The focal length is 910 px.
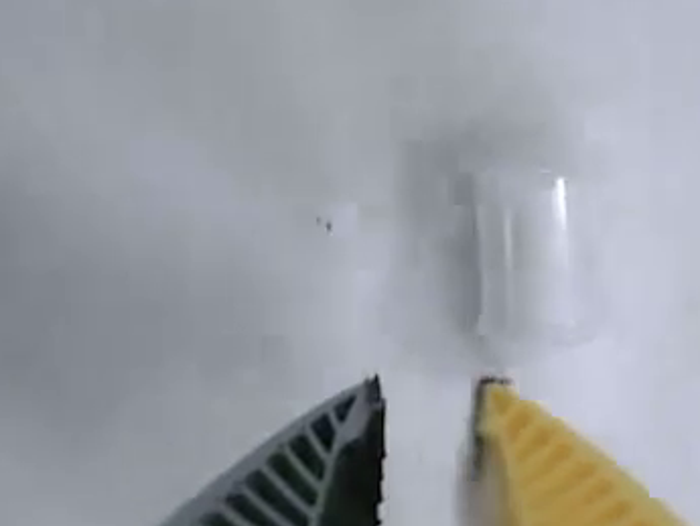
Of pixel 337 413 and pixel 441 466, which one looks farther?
pixel 441 466

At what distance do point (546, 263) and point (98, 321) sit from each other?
0.07m

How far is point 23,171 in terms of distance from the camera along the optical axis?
0.484 ft

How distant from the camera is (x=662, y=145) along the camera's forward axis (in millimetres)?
136

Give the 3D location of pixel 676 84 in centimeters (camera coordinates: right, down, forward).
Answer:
(4.8, -2.7, 13.2)

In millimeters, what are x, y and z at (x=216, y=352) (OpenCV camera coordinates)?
(-22, 15, 157)

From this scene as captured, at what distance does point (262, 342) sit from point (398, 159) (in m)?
0.04

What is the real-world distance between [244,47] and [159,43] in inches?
0.48

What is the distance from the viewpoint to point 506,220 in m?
0.14

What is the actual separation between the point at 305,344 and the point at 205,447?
0.03 metres

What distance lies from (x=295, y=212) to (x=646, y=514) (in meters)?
0.07

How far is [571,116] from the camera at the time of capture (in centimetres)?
13.6

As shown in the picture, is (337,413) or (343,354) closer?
(337,413)

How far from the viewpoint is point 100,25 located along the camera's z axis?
0.14 m

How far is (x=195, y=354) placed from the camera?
157mm

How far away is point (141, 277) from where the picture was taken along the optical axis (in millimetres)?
153

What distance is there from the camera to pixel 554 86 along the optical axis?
134 millimetres

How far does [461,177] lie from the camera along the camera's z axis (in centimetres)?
14.1

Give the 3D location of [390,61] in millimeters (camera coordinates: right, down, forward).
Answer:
(6, -30, 136)

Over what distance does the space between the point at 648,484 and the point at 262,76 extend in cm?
9.7
